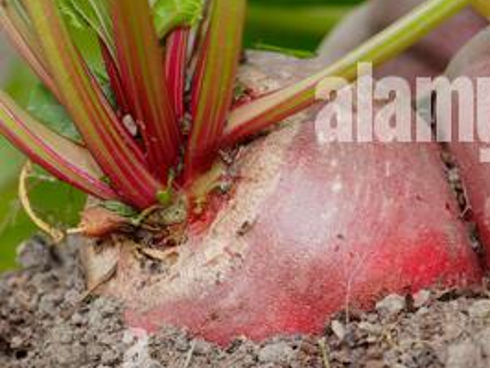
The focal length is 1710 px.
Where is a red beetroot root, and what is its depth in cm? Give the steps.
Position in the image: (299, 238)
Endpoints: (107, 293), (454, 197)
Size in pixels = √((454 - 107)² + (293 - 197)²) = 360 px
Actual size ≈ 8.5 cm
Depth = focal length × actual size / size in pixels = 1710 × 8.5 / 360 = 40.4 cm
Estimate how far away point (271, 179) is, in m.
0.405
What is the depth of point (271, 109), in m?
0.400
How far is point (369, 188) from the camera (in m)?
0.409
